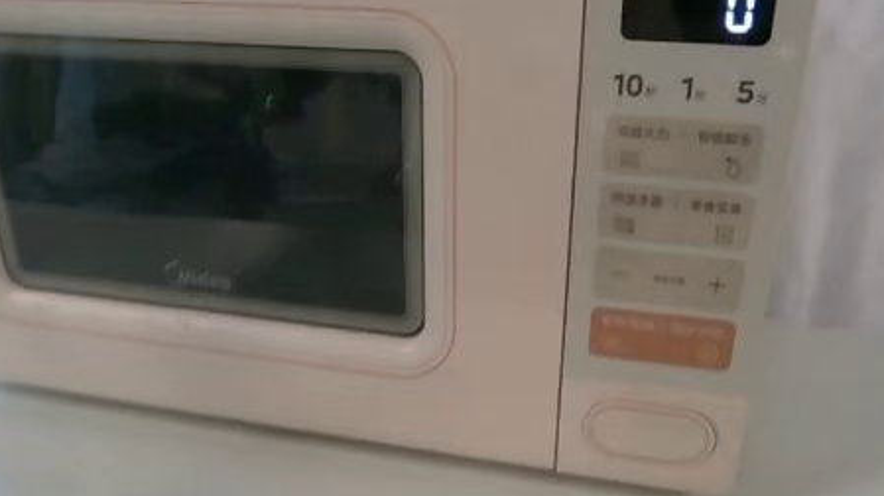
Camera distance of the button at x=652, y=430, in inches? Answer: 13.3 inches
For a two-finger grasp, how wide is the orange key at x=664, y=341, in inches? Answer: 0.8 inches
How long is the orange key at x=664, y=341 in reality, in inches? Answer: 2.2 inches
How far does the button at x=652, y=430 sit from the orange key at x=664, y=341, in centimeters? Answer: 4.3 centimeters
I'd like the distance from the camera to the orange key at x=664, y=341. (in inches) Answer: 12.6 inches
